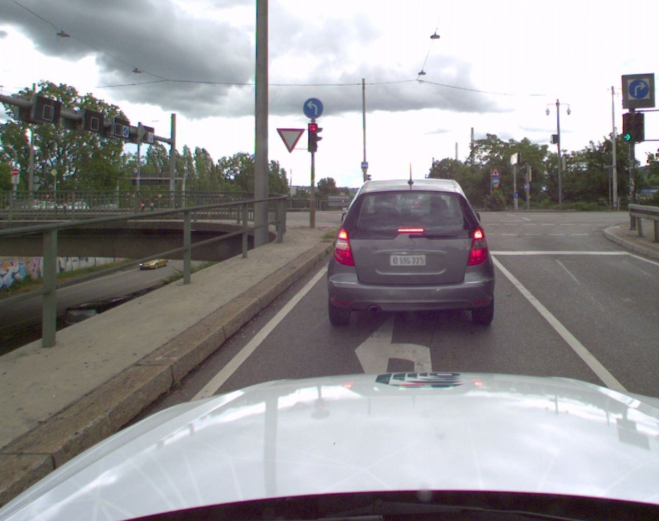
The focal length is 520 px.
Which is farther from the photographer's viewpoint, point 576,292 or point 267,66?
point 267,66

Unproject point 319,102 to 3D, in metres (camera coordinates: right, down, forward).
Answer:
(-0.24, -4.67, 15.25)

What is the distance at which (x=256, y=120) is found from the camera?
466 inches

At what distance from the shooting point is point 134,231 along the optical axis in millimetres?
19113

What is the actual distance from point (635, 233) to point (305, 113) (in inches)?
392

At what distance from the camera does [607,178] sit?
43.9 metres

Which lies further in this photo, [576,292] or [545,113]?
[545,113]

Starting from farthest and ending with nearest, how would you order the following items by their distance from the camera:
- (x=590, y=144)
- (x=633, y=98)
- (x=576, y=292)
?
(x=590, y=144) > (x=633, y=98) > (x=576, y=292)

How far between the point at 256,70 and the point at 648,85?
437 inches

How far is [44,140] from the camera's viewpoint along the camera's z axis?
75.5 m

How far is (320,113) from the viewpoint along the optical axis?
1528 centimetres

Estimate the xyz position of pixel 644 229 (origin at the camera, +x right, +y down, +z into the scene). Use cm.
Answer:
(908, -78, 1367)

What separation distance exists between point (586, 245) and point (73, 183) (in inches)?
3162

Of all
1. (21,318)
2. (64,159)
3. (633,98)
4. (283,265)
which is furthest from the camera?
(64,159)

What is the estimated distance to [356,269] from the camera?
17.4 ft

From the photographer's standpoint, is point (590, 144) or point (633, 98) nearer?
point (633, 98)

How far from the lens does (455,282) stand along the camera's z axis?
16.7 ft

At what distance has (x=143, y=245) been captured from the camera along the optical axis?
19749 mm

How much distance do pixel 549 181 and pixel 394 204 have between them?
161 feet

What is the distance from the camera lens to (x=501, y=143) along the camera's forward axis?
6911 centimetres

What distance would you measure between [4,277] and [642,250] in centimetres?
5179

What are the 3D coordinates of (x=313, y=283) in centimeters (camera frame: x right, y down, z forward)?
(-17, 31, 800)

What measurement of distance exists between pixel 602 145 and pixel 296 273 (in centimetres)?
4746
